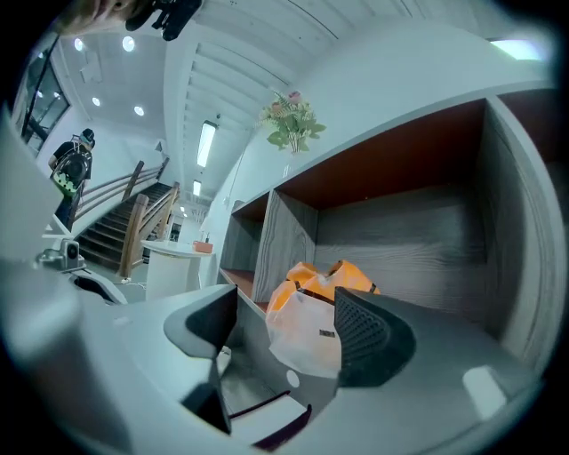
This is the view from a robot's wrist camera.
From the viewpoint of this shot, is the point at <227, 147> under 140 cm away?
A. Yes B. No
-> B. No
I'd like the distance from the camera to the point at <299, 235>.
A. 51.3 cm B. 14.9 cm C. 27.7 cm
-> C. 27.7 cm
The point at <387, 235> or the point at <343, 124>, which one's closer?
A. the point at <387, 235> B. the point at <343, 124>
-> A. the point at <387, 235>
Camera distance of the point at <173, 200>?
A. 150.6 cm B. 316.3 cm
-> B. 316.3 cm
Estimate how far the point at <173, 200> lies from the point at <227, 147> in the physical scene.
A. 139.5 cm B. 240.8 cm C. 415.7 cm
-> B. 240.8 cm
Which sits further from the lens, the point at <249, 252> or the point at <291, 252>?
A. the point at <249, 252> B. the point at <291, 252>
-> A. the point at <249, 252>
